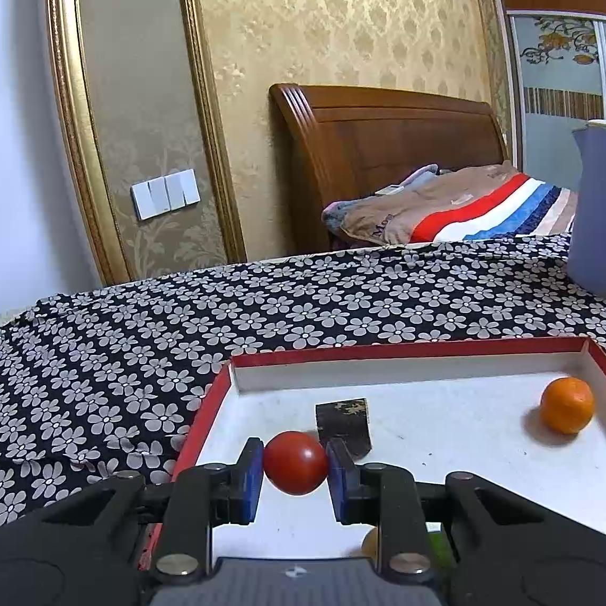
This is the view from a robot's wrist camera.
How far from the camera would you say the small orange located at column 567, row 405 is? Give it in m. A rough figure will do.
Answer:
0.23 metres.
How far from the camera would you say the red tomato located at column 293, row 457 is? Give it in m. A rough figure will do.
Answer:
0.13 metres.
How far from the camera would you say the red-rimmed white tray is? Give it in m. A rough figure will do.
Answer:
0.28 metres.
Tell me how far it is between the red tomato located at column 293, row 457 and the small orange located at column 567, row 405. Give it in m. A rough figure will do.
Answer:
0.21 metres.
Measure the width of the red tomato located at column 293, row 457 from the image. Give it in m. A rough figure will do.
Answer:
0.02 metres.
